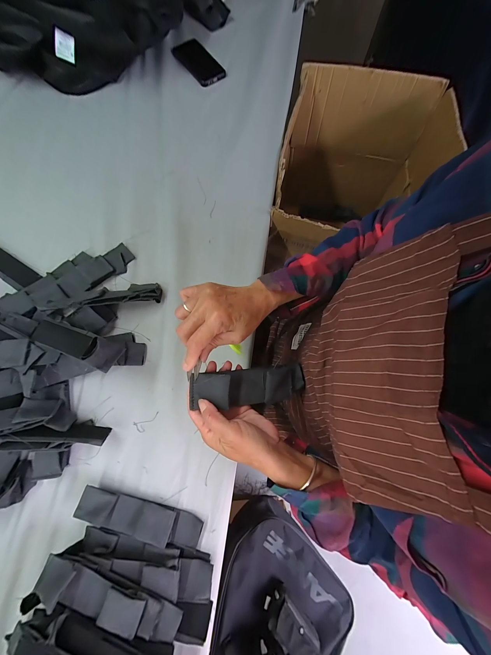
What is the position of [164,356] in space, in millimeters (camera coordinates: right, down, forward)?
(-154, 56, 441)

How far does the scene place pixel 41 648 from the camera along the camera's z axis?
0.912 ft

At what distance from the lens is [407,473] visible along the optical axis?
0.18 meters

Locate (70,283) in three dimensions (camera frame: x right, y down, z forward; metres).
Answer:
(-0.342, -0.085, 0.452)

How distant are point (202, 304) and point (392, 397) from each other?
206 millimetres

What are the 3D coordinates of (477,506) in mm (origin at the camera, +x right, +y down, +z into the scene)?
(142, 109, 142)

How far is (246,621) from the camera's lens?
24.42 inches

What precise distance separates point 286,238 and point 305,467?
476 mm

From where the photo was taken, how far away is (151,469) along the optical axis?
39.2 centimetres

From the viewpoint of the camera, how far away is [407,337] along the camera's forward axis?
0.18 metres

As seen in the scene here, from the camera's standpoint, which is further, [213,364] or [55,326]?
[55,326]

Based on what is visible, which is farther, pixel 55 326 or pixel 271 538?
pixel 271 538

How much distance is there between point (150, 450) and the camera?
40.1 centimetres

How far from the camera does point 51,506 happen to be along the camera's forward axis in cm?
38.4

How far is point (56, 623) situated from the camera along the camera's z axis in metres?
0.29

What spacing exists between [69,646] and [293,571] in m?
0.60

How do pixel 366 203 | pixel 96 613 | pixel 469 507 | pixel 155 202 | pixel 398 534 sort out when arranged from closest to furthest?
pixel 469 507 → pixel 398 534 → pixel 96 613 → pixel 155 202 → pixel 366 203

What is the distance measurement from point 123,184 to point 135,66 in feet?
1.23

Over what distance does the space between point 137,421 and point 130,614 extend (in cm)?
24.0

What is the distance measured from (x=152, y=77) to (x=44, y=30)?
0.737ft

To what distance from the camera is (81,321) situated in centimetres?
42.0

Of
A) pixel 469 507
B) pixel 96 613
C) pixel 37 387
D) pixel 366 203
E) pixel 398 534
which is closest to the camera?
pixel 469 507

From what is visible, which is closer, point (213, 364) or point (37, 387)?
point (213, 364)
